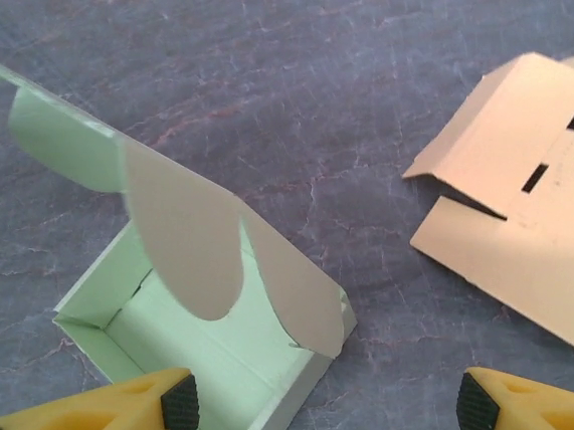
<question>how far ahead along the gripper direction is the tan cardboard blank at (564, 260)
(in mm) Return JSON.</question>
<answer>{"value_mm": 97}</answer>
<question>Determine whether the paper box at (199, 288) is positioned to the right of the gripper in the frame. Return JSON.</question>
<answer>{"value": false}</answer>
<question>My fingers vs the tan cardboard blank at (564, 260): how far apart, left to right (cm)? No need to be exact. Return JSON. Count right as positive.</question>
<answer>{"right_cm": 12}</answer>
